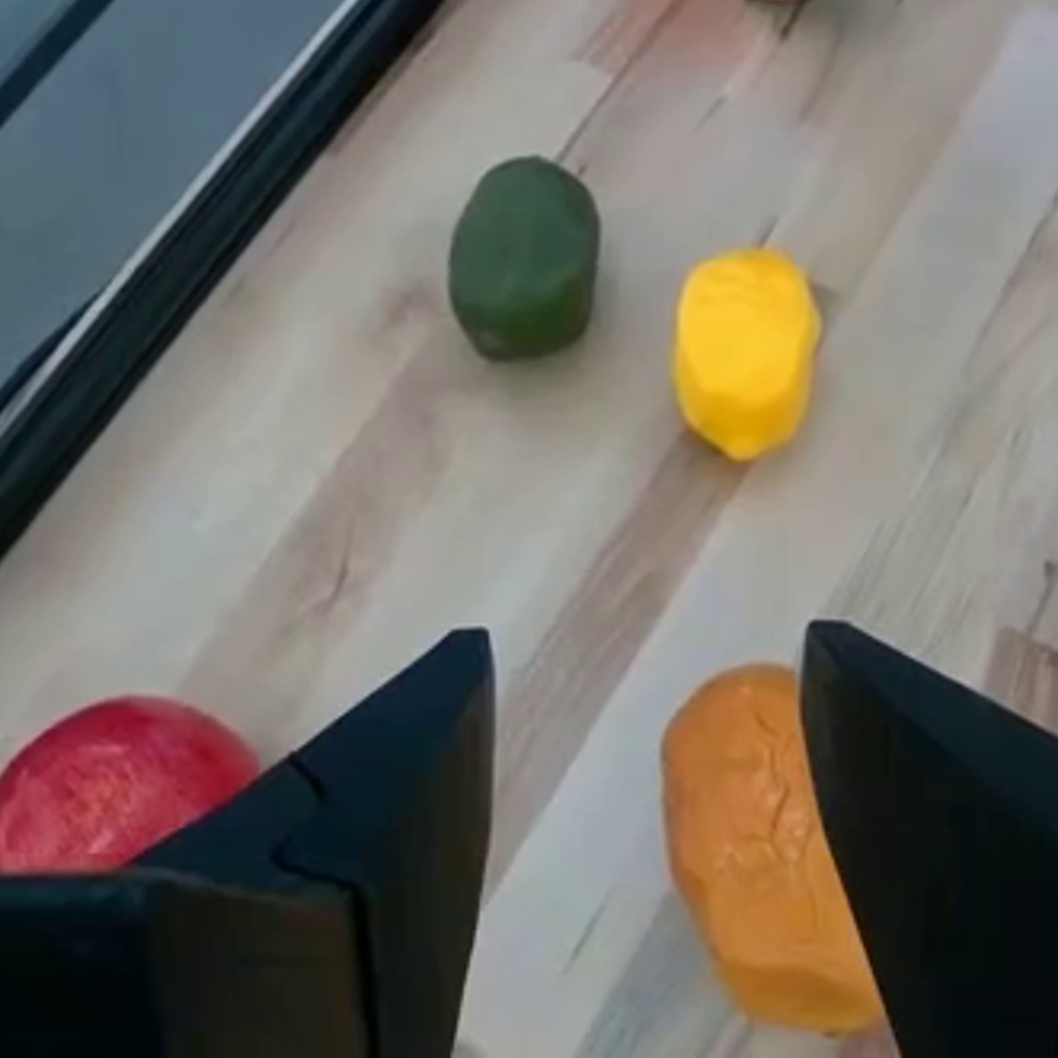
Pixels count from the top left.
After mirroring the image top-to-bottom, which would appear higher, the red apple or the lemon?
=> The red apple
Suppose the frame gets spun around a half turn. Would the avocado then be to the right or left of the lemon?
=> Right
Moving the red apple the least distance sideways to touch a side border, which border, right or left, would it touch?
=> Left
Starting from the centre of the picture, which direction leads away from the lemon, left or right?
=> Left
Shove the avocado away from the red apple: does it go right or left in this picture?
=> Right
